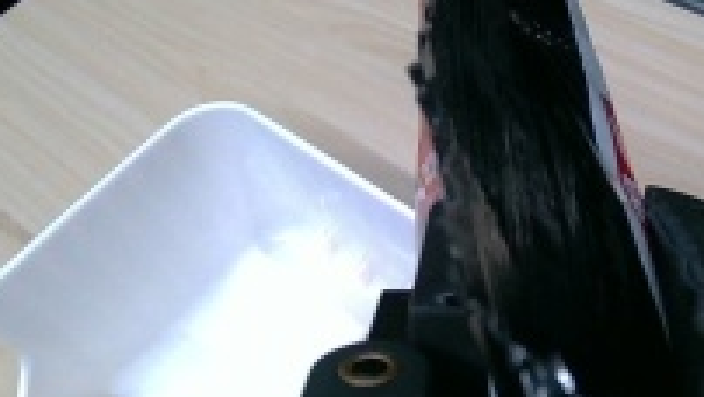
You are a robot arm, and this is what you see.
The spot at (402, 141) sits 40.3 cm from the camera.
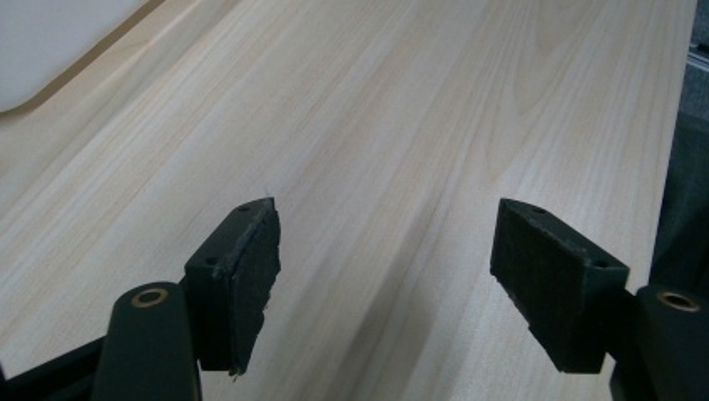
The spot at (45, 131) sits 14.7 cm from the camera.
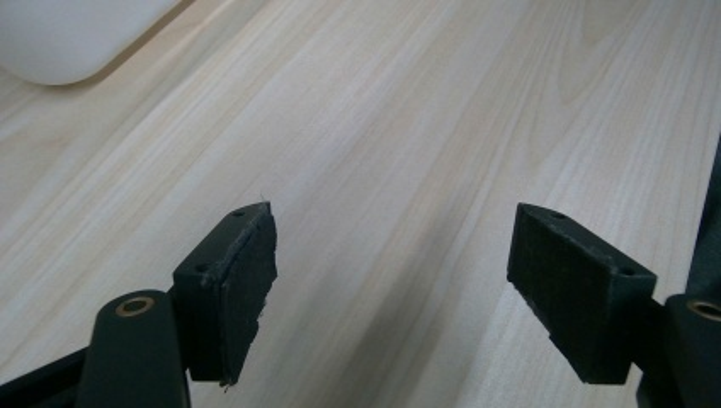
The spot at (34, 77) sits 15.1 cm from the camera.
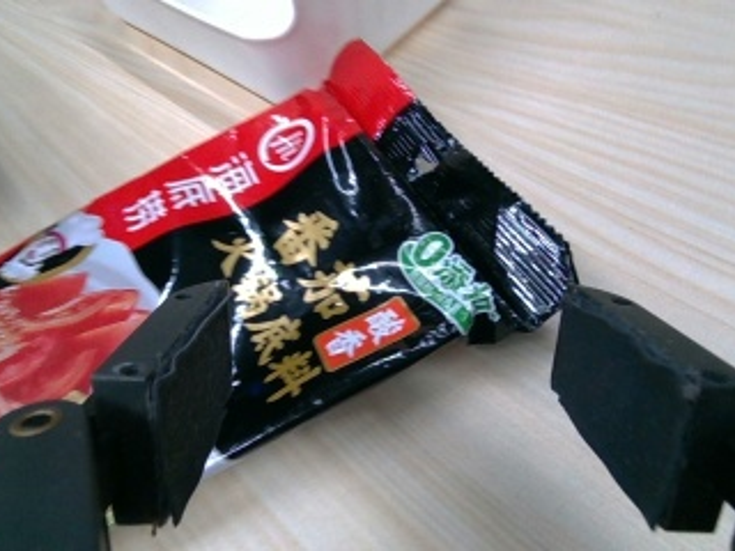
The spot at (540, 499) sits 15.2 cm from the camera.
